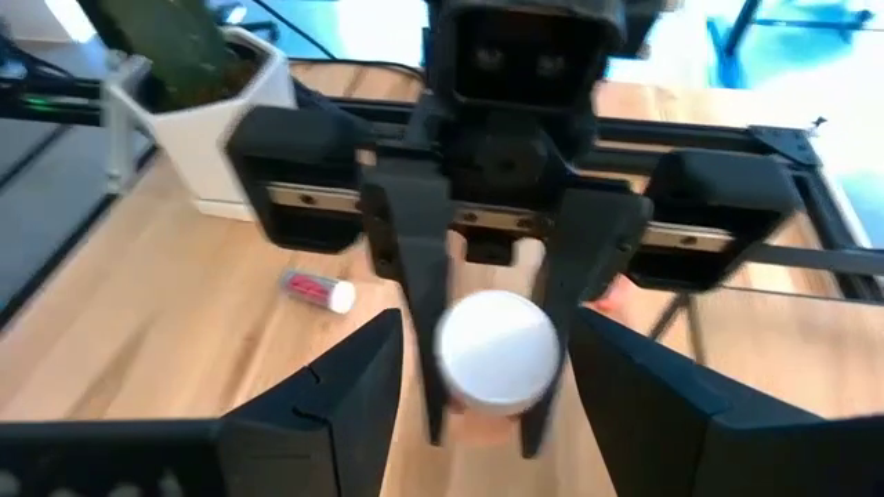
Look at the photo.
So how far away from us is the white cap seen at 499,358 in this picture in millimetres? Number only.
94

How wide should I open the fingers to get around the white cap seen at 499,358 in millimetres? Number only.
26

